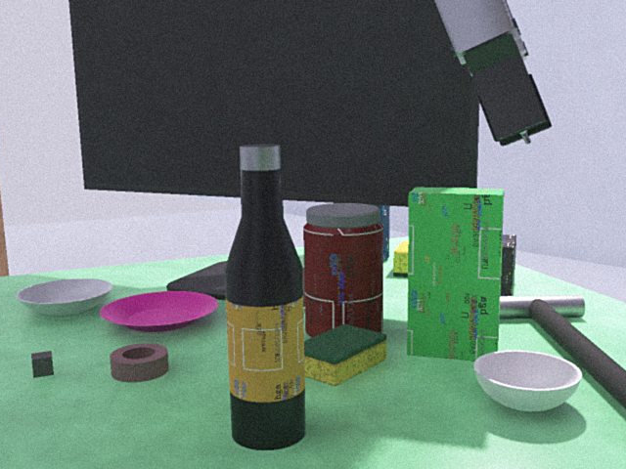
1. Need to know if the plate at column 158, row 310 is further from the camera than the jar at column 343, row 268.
yes
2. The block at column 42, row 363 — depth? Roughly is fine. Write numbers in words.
six hundred eighty-six millimetres
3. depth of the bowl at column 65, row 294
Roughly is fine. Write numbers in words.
nine hundred forty-two millimetres
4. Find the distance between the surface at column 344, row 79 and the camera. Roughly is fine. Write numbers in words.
eight hundred eighty-six millimetres
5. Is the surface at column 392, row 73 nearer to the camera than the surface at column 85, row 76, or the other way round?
the surface at column 392, row 73
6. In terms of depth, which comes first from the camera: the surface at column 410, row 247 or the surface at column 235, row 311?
the surface at column 235, row 311
